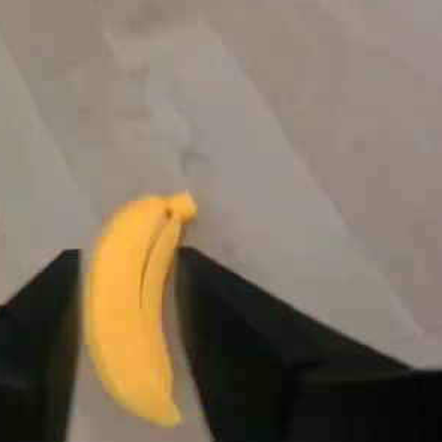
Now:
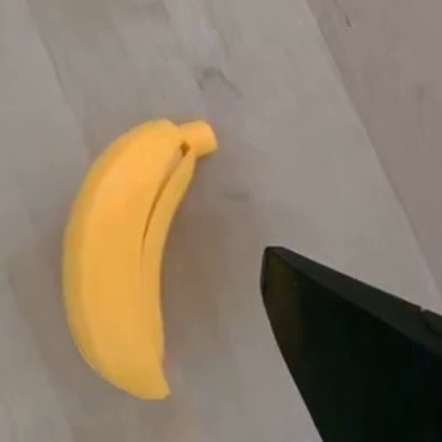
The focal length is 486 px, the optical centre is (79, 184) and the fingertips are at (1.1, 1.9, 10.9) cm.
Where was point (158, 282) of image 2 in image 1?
[158, 324]
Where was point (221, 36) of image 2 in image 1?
[191, 126]
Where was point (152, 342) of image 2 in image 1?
[158, 374]
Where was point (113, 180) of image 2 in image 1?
[113, 245]
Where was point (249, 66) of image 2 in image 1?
[218, 145]
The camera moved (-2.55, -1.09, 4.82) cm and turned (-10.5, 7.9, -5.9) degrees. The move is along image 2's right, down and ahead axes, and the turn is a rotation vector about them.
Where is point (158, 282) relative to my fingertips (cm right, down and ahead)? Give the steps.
Match in image 1: (158, 324)
Lens distortion: small
Without the rotation = (158, 324) rotated by (10.5, -7.9, 5.9) degrees = (79, 234)
Shift in x = 79 − 158 = -79 px
Pixels from centre = 79 − 79 = 0 px
Depth = (focal length × move right − pixels from centre × move ahead) ÷ shift = (486 × (-2.55) − 0 × 4.82) ÷ (-79) = (-1239.3 − 0) ÷ (-79) = -1239.3 ÷ (-79) = 15.7 cm
Right of the camera = (x − centre x) × depth ÷ focal length = (158 − 79) × 15.7 ÷ 486 = 2.6 cm
Down from the camera = (y − centre y) × depth ÷ focal length = (282 − 184) × 15.7 ÷ 486 = 3.2 cm
Offset = (right, down, depth) − fingertips = (2.6, 3.2, 15.7) − (1.1, 1.9, 10.9) = (1.5, 1.3, 4.8) cm
Between the fingers? no
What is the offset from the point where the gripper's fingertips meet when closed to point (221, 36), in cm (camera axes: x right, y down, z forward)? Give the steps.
Match in image 1: (191, 126)
Lens distortion: small
Without the rotation = (191, 126) rotated by (10.5, -7.9, 5.9) degrees = (135, 44)
Shift in x = 135 − 221 = -86 px
Pixels from centre = 135 − 79 = 56 px
Depth = (focal length × move right − pixels from centre × move ahead) ÷ shift = (486 × (-2.55) − 56 × 4.82) ÷ (-86) = (-1239.3 − 269.92) ÷ (-86) = -1509.22 ÷ (-86) = 17.5 cm
Right of the camera = (x − centre x) × depth ÷ focal length = (221 − 79) × 17.5 ÷ 486 = 5.1 cm
Down from the camera = (y − centre y) × depth ÷ focal length = (36 − 184) × 17.5 ÷ 486 = -5.3 cm
Offset = (right, down, depth) − fingertips = (5.1, -5.3, 17.5) − (1.1, 1.9, 10.9) = (4.0, -7.2, 6.6) cm
Between the fingers? no
